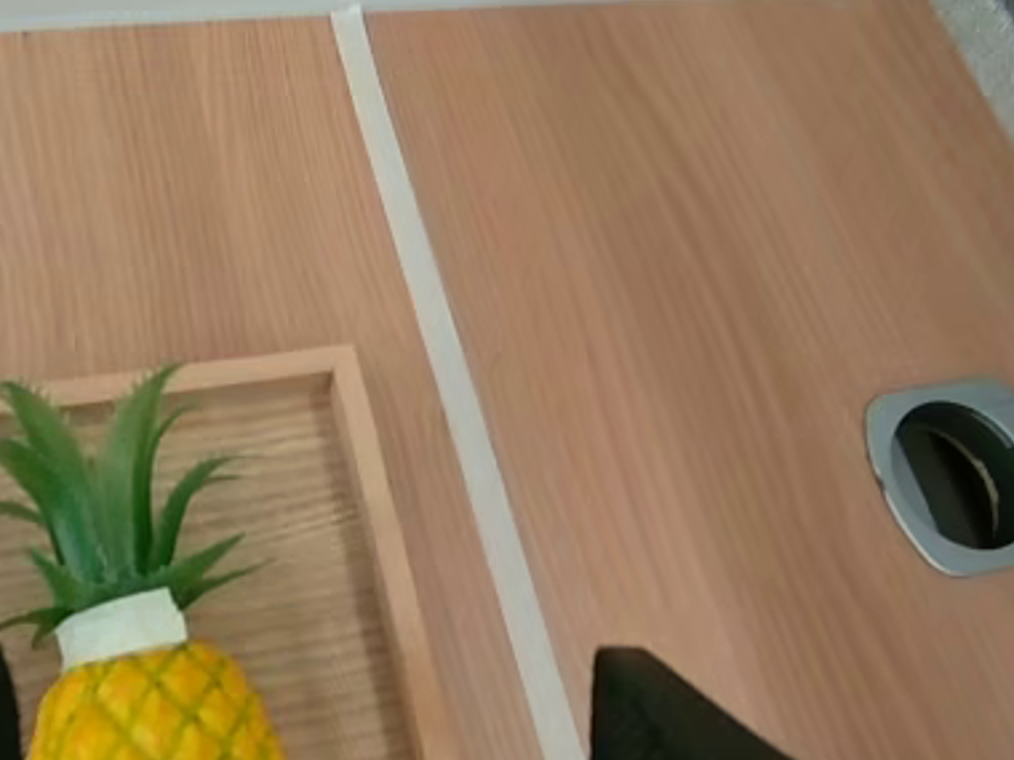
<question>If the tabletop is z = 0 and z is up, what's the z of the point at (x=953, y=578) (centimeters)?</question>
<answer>Approximately 0.0 cm.</answer>
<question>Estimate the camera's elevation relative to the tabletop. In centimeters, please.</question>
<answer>Approximately 29.6 cm.</answer>
